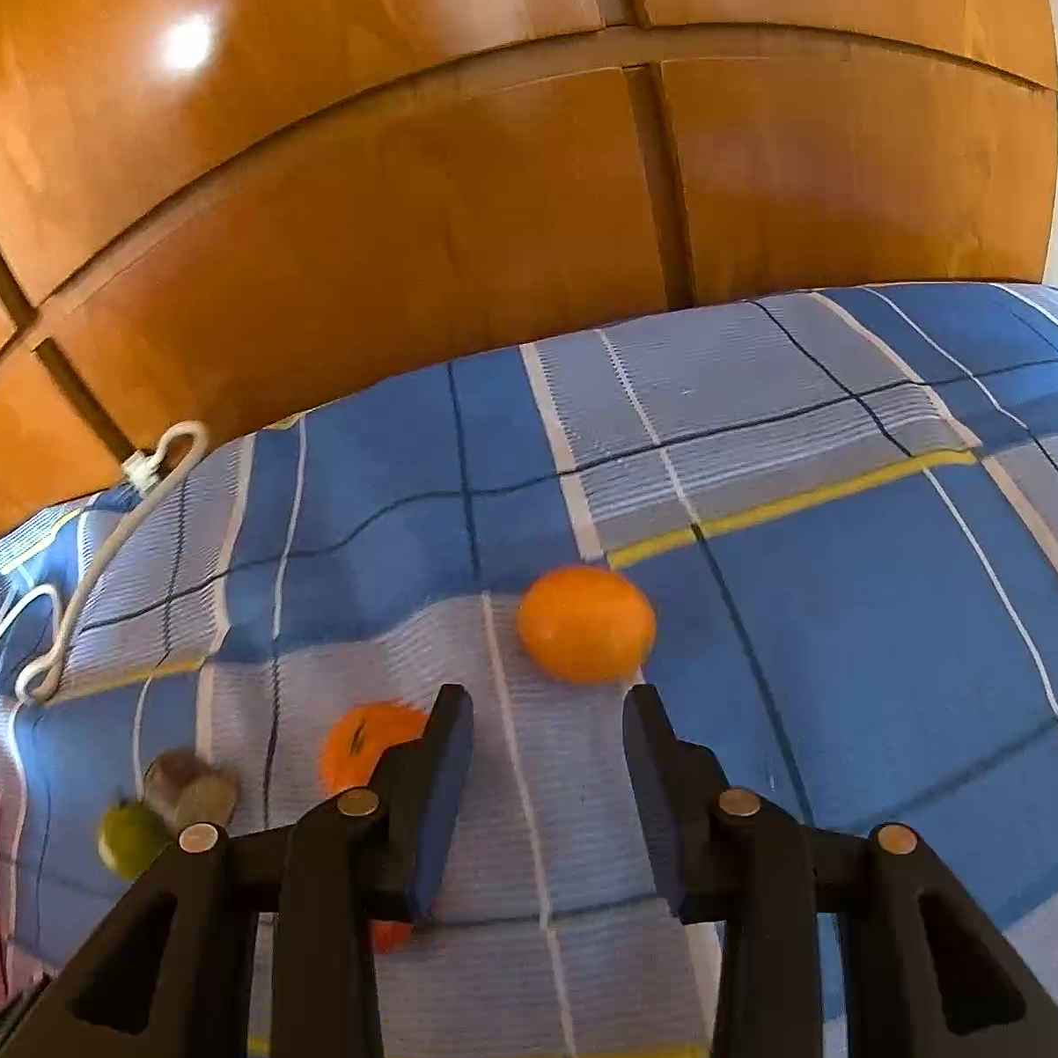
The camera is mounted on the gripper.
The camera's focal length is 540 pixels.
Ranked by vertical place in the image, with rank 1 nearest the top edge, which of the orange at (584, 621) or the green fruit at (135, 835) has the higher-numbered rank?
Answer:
the green fruit
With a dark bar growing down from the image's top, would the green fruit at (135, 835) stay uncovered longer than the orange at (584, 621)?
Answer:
yes
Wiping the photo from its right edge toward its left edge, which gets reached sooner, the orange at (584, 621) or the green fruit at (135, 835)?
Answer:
the orange
